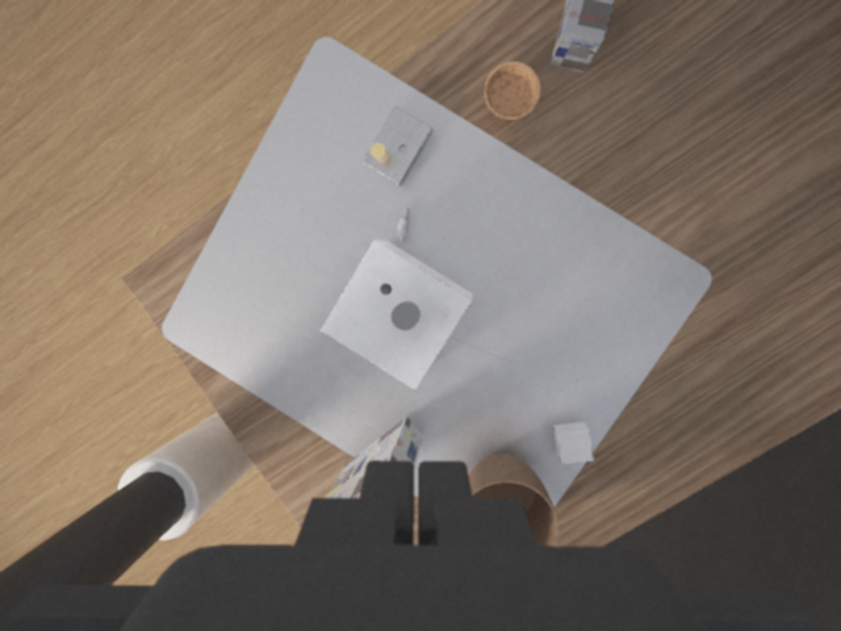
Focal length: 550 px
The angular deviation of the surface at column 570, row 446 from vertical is 90°.
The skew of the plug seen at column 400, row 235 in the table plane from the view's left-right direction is 76°.
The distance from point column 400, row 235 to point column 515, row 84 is 177 mm.
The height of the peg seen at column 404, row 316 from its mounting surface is 18 mm.
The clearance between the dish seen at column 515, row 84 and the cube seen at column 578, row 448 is 296 mm.
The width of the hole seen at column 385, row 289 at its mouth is 11 mm.
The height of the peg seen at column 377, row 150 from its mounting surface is 25 mm.
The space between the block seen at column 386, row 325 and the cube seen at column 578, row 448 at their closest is 138 mm.
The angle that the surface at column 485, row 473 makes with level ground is 87°.
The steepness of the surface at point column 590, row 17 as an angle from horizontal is 0°.
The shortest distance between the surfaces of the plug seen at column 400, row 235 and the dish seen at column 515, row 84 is 117 mm.
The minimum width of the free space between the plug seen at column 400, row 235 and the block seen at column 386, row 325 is 5 mm.
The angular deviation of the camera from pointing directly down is 8°.
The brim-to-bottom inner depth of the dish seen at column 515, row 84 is 14 mm.
